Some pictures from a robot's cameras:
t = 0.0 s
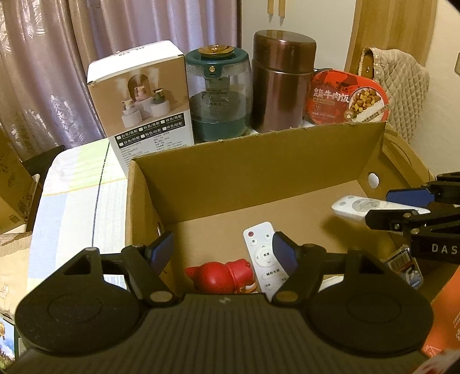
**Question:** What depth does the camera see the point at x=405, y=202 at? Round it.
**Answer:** 16 centimetres

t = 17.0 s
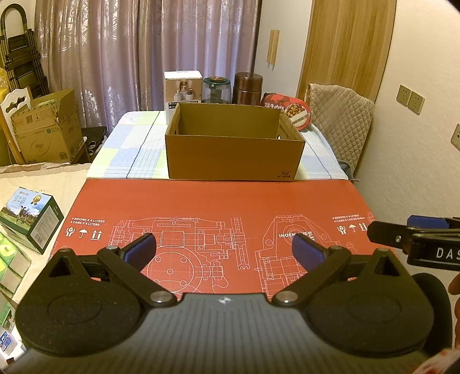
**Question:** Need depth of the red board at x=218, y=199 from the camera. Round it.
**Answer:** 50 centimetres

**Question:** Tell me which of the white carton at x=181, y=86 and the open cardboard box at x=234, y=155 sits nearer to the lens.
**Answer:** the open cardboard box

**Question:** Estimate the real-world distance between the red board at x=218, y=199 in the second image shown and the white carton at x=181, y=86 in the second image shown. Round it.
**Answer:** 43 centimetres

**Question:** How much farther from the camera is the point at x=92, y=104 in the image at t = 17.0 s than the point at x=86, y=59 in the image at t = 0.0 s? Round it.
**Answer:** 72 centimetres

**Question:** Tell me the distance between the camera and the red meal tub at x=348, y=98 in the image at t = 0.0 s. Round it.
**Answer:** 37 centimetres

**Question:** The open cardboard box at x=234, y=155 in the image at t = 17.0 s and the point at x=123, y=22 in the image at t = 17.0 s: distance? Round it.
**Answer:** 150 centimetres

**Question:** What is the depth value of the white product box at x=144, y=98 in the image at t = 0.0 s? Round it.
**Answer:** 25 centimetres

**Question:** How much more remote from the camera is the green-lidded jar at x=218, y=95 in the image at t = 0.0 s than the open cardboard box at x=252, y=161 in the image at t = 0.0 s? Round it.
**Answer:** 8 centimetres

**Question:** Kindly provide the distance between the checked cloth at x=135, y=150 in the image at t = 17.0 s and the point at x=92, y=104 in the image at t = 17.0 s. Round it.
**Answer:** 135 centimetres

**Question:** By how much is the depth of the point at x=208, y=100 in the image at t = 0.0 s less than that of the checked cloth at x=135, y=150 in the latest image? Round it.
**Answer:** 31 centimetres

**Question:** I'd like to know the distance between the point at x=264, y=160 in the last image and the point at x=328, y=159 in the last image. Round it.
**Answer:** 31 centimetres

